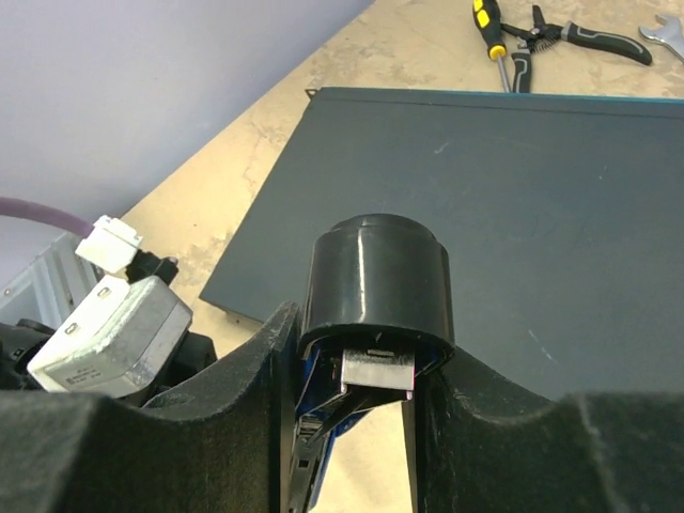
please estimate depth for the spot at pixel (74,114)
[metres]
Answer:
Around 0.602 metres.
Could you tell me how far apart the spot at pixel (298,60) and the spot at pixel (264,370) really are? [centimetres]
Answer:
Somewhere around 72.2 centimetres.
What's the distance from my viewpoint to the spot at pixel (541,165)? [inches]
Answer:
Roughly 15.5 inches from the viewpoint.
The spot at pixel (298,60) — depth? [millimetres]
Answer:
Maybe 727 millimetres.
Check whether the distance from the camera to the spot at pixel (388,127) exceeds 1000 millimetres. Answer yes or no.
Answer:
no
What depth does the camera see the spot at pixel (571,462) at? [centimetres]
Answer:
Close to 3.1 centimetres.
